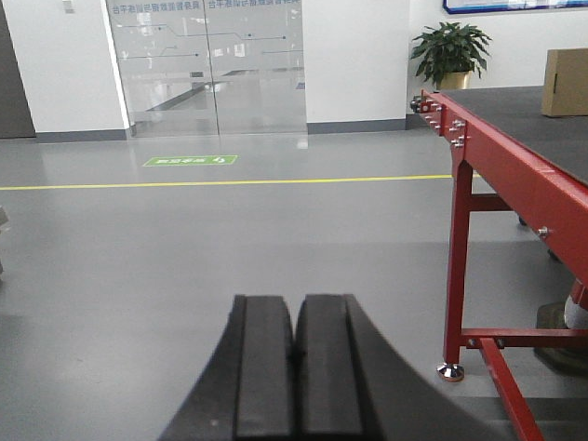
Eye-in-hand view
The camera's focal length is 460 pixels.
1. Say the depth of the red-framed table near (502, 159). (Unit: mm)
That's 882 millimetres.
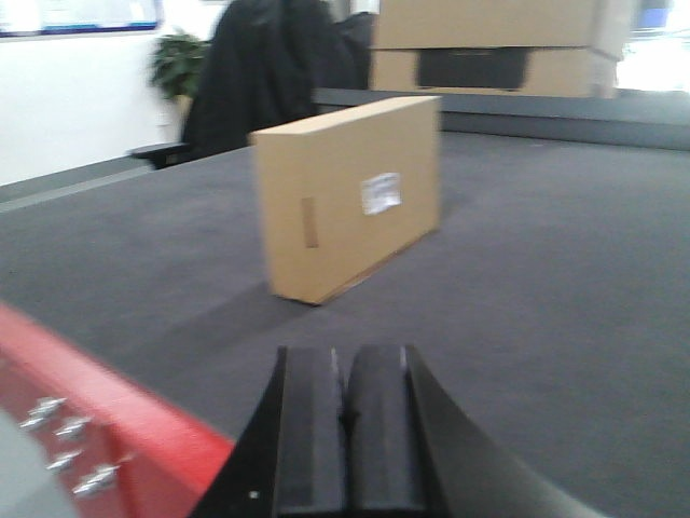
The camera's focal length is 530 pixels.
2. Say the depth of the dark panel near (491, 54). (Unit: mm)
That's 1065 millimetres.
